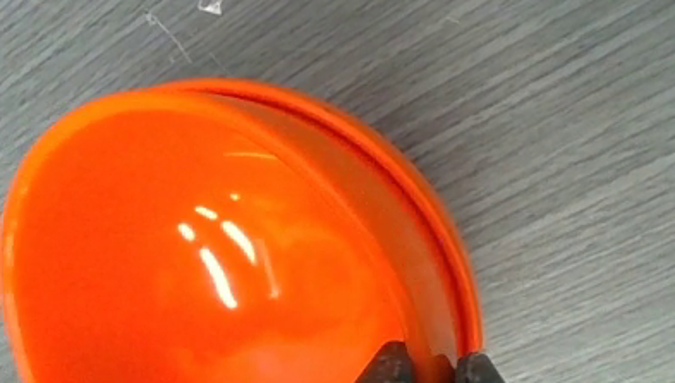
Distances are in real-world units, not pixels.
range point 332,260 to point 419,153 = 4.9 centimetres.
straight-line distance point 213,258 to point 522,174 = 8.3 centimetres.
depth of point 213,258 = 17.8 centimetres.
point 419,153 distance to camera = 20.7 centimetres.
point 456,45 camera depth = 19.7 centimetres.
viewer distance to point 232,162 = 16.5 centimetres.
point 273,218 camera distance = 17.3 centimetres.
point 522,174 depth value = 19.8 centimetres.
